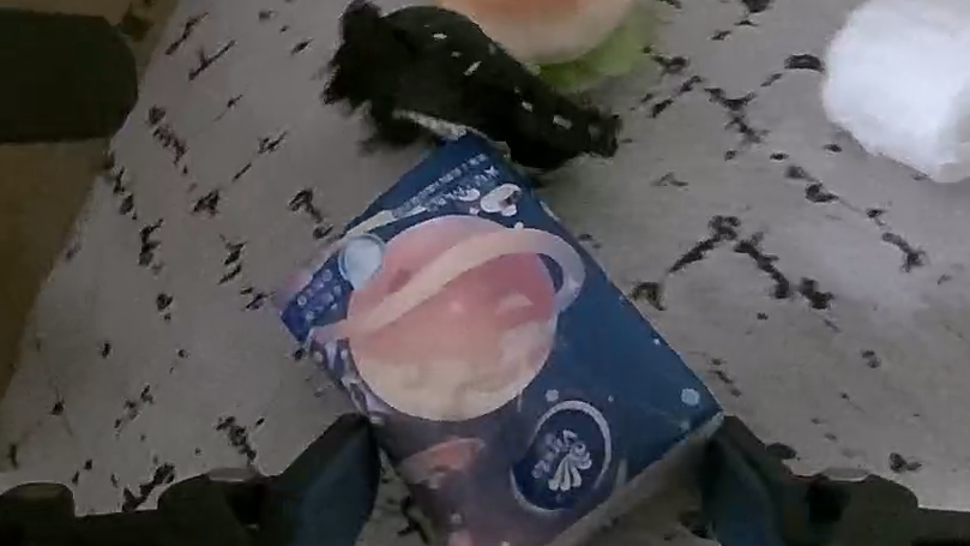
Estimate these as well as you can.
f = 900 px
**Question:** If the robot clears objects from left to right in the image, which does it pick first, the blue tissue pack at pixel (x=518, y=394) or the white soft block at pixel (x=945, y=79)?
**Answer:** The blue tissue pack

**Question:** Tap the blue tissue pack on its right side, camera view. Does the blue tissue pack end up closer or farther, relative to the white soft block at pixel (x=945, y=79)?
**Answer:** Farther

